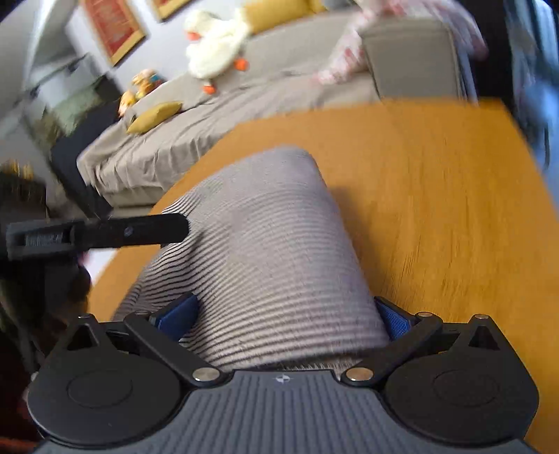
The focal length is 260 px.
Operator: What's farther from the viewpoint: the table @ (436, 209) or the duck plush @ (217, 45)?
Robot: The duck plush.
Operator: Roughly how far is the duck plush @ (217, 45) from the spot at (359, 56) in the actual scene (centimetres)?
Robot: About 99.0 centimetres.
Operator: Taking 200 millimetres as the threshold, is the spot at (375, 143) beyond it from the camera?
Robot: Yep.
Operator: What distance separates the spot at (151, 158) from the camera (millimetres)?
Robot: About 1178 millimetres.
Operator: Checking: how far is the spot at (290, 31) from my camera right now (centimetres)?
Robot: About 99.2 centimetres.
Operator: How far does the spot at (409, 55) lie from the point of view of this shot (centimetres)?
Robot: About 45.7 centimetres.
